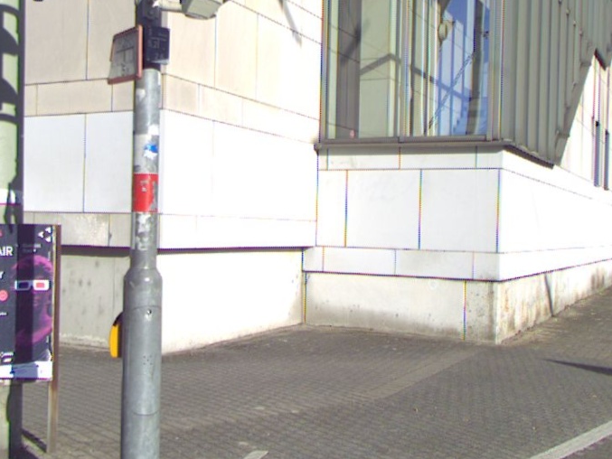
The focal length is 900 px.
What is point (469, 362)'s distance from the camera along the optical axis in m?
9.01

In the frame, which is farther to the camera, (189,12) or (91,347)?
(91,347)

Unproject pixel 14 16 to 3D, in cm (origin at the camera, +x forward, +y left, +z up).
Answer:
(476, 160, 112)

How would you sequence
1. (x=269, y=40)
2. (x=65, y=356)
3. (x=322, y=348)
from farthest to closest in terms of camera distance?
(x=269, y=40)
(x=322, y=348)
(x=65, y=356)

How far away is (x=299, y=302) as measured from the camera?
12.0 meters

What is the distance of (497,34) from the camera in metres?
11.1

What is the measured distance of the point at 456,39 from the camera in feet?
60.6

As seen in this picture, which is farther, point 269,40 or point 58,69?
point 269,40

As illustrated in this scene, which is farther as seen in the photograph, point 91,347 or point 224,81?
point 224,81

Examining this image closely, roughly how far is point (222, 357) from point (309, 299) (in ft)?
12.2

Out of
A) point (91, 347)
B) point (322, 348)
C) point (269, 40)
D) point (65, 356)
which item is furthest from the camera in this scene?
point (269, 40)

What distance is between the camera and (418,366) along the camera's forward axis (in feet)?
28.0

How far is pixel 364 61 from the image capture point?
587 inches

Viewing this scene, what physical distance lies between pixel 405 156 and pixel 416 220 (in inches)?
31.0

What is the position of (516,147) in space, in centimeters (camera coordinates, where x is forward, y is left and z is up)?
(1163, -258, 98)

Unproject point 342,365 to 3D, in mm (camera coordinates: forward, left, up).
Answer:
(8381, -310, -1208)

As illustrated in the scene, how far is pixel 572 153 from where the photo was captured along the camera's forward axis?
16.1 meters

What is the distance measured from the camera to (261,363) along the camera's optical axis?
8186 millimetres

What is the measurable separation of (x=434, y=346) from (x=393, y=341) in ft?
1.80

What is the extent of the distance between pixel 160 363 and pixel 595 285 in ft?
45.3

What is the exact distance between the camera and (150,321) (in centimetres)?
876

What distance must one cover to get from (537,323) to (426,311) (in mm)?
2485

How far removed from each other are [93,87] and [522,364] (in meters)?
5.03
